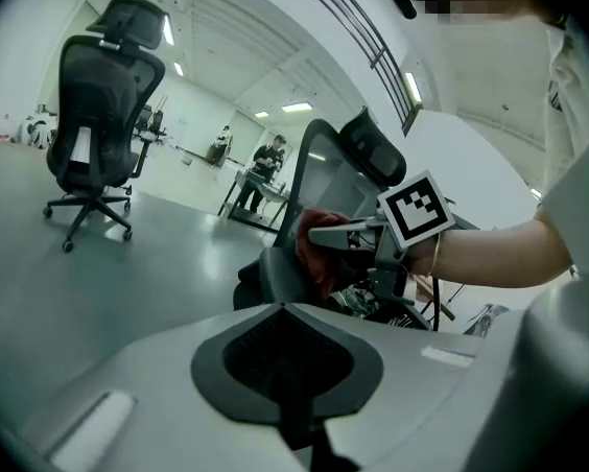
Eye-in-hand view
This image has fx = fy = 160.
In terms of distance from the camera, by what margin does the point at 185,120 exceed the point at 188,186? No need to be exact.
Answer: About 136 cm.
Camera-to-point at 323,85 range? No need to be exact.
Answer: Its depth is about 205 cm.
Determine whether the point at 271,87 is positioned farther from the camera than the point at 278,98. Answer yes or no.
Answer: no
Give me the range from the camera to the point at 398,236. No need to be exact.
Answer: That's 15 cm.
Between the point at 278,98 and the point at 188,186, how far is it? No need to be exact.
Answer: Best guess: 302 cm.
